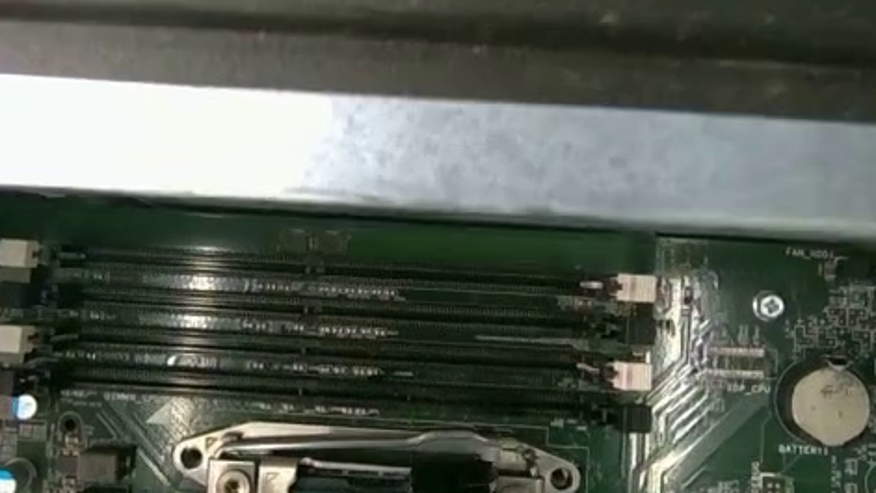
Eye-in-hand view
The round silver coin battery at column 828, row 406 — depth, in m?
approximately 0.183 m
Judging by the image, how wide do you think the round silver coin battery at column 828, row 406 is, in m?
approximately 0.019 m
